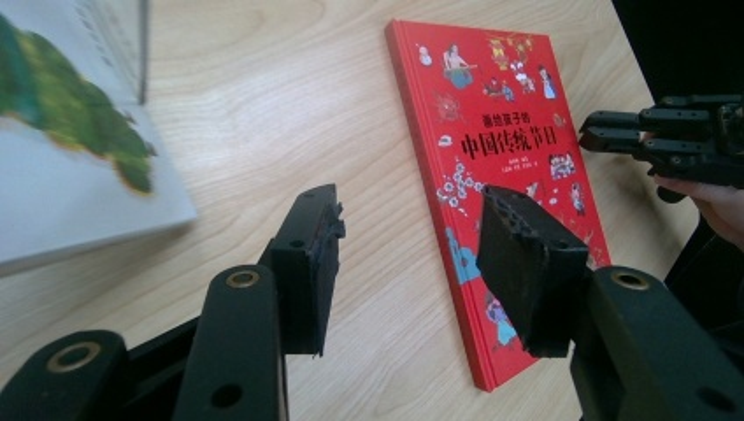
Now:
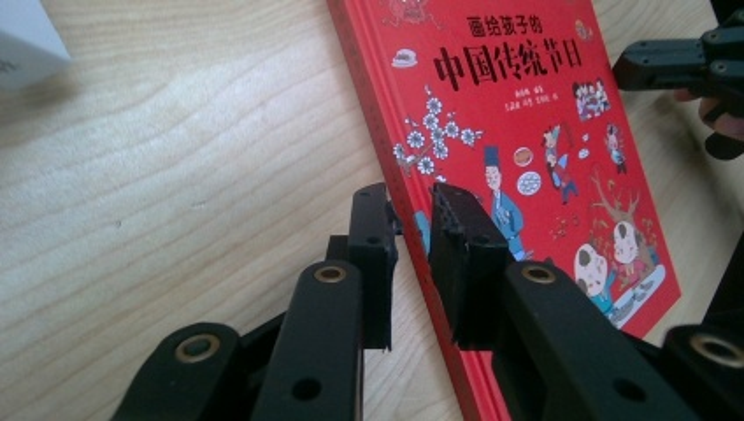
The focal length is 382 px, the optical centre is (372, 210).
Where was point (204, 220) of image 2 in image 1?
hidden
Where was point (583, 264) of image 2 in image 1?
hidden
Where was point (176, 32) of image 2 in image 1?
[243, 180]
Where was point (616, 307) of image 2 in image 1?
hidden
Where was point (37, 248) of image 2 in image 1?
[178, 318]
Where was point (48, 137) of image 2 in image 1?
[180, 255]
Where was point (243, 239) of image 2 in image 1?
hidden
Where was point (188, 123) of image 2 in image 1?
[252, 236]
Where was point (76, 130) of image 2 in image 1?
[193, 249]
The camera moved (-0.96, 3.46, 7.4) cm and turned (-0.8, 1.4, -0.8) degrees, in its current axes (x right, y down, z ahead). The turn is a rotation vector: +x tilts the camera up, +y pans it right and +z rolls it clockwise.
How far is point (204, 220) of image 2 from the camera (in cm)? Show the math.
Same point in image 1: hidden, so can't triangulate
Estimated depth ≈ 11.0 cm
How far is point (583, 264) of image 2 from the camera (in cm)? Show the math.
Same point in image 1: hidden, so can't triangulate
Estimated depth ≈ 18.4 cm
